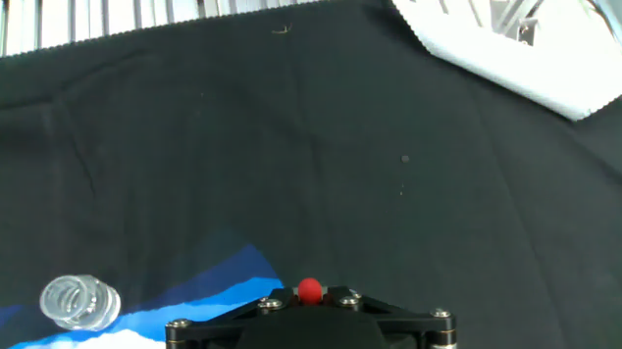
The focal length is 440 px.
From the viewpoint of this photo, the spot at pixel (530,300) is 46 cm away.
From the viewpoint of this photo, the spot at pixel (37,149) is 49 cm away.
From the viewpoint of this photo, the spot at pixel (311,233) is 47 cm away.
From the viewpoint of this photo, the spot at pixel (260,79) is 54 cm away.
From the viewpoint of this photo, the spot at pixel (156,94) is 52 cm away.
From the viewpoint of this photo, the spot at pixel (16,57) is 53 cm away.
